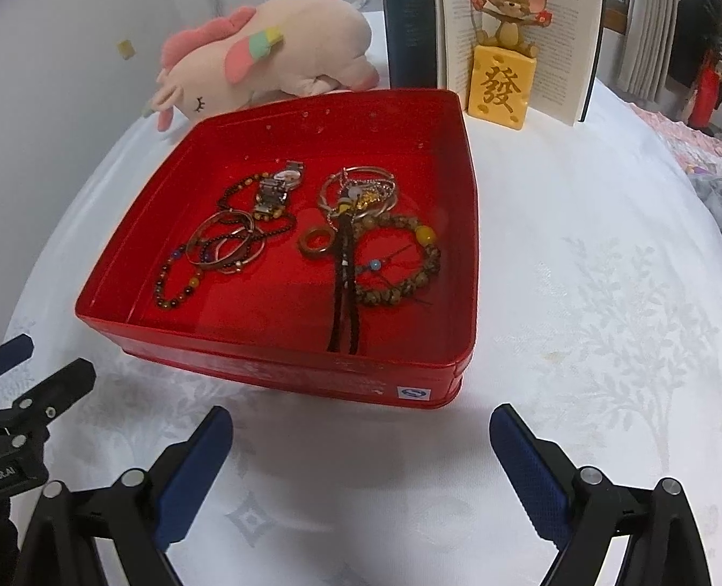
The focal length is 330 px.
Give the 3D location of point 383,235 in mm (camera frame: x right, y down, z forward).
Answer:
(16, -41, 233)

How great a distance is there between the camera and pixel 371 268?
8.47 inches

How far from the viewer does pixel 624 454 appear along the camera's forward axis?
5.03 inches

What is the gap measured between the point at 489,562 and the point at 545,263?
19.1 cm

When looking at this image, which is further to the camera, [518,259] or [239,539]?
[518,259]

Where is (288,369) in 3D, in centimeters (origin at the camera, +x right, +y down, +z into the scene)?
(-3.3, 3.4, 14.2)

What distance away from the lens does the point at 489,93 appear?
0.947 ft

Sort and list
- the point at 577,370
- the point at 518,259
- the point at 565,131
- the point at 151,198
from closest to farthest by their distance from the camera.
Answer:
the point at 577,370
the point at 518,259
the point at 151,198
the point at 565,131

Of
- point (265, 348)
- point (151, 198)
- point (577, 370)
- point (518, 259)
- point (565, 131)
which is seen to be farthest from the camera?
point (565, 131)

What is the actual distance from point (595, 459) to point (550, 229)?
0.17m

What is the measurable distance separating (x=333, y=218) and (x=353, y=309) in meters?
0.08

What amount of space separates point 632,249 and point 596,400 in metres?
0.14

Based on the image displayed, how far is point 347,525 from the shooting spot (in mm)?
139

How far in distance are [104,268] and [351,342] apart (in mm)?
191

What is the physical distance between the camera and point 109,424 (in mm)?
185

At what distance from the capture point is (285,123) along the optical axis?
0.28 metres

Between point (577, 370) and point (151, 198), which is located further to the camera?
point (151, 198)

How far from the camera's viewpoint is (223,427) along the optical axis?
101mm

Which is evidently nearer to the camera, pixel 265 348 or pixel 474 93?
pixel 265 348

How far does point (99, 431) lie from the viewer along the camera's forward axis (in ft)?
0.60

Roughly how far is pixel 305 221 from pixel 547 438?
227 mm

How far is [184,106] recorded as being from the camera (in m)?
0.33

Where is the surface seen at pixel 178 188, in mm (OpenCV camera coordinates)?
(-170, -101, 264)
